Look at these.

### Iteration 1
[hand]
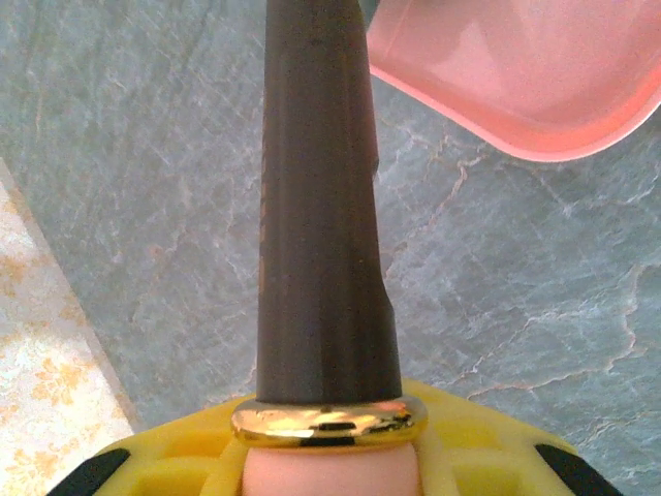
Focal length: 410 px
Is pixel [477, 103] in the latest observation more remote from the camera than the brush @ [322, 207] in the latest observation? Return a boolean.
true


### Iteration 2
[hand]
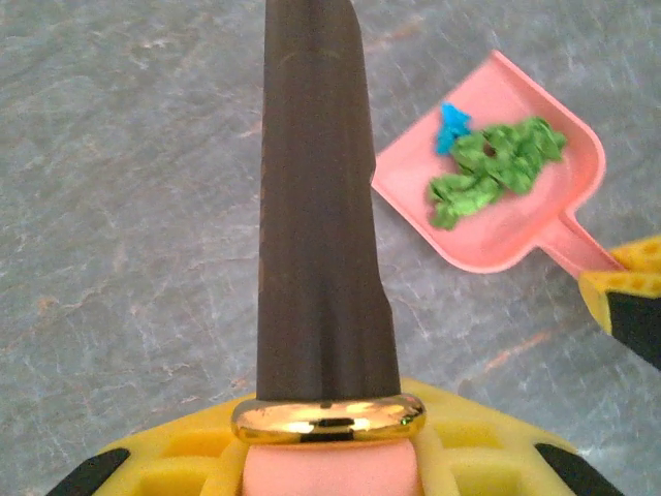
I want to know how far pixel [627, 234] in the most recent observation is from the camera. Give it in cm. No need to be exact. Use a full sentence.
In camera coordinates, pixel [627, 234] in the most recent observation has a depth of 30 cm.

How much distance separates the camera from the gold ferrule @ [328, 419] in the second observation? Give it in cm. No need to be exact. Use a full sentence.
The gold ferrule @ [328, 419] in the second observation appears at a camera distance of 5 cm.


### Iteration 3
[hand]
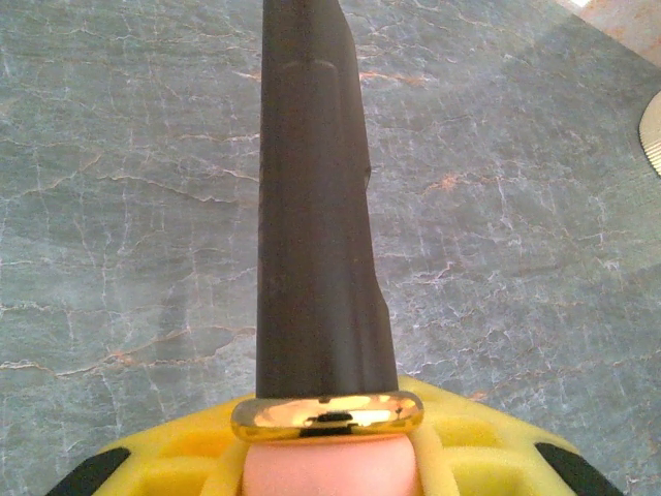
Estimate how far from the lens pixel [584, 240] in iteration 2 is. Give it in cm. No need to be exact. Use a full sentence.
Looking through the camera, pixel [584, 240] in iteration 2 is about 27 cm away.

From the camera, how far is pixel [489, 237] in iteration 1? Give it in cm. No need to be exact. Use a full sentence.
Pixel [489, 237] in iteration 1 has a depth from the camera of 22 cm.


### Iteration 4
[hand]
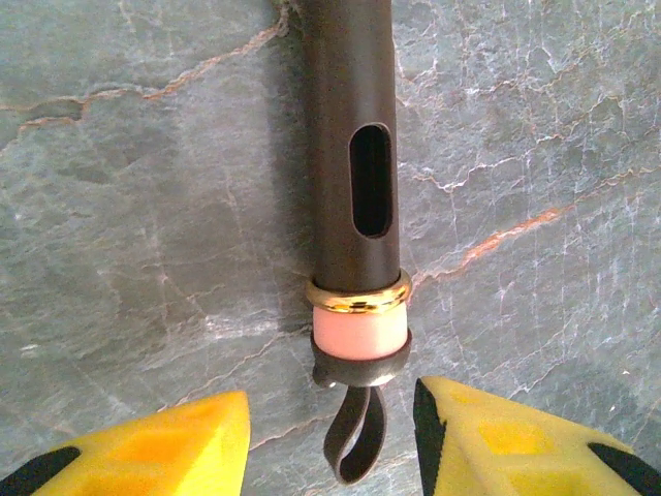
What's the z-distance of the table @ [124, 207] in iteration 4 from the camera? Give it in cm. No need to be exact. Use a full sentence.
The table @ [124, 207] in iteration 4 lies at roughly 10 cm from the camera.

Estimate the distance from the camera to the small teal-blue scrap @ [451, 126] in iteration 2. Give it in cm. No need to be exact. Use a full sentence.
The distance from the camera to the small teal-blue scrap @ [451, 126] in iteration 2 is 31 cm.

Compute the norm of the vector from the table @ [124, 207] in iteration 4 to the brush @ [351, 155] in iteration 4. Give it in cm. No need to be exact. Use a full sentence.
The table @ [124, 207] in iteration 4 and the brush @ [351, 155] in iteration 4 are 6 cm apart.

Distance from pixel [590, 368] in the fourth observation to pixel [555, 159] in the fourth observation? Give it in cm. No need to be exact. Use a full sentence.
Measured point to point, pixel [555, 159] in the fourth observation and pixel [590, 368] in the fourth observation are 13 cm apart.

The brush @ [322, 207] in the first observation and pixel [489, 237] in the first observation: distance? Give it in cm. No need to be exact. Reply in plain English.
Straight-line distance, the brush @ [322, 207] in the first observation to pixel [489, 237] in the first observation: 17 cm.

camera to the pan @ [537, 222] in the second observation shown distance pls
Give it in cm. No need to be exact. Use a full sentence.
The range from the camera to the pan @ [537, 222] in the second observation shown is 30 cm.

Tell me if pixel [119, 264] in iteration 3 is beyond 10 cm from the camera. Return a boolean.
true

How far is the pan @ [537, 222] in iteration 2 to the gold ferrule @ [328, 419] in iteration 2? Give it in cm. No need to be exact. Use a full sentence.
From the pan @ [537, 222] in iteration 2 to the gold ferrule @ [328, 419] in iteration 2 it is 29 cm.

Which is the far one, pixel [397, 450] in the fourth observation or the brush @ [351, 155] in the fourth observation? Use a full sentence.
Between pixel [397, 450] in the fourth observation and the brush @ [351, 155] in the fourth observation, the one lying at greater depth is pixel [397, 450] in the fourth observation.

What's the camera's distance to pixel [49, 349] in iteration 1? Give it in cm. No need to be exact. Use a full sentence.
Pixel [49, 349] in iteration 1 has a depth from the camera of 48 cm.

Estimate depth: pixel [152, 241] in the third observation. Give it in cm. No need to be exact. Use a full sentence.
The z-distance from the camera to pixel [152, 241] in the third observation is 23 cm.

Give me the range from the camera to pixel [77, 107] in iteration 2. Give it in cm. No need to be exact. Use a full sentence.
Along the camera's viewing axis, pixel [77, 107] in iteration 2 is 36 cm out.

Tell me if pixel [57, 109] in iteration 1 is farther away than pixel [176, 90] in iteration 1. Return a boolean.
true

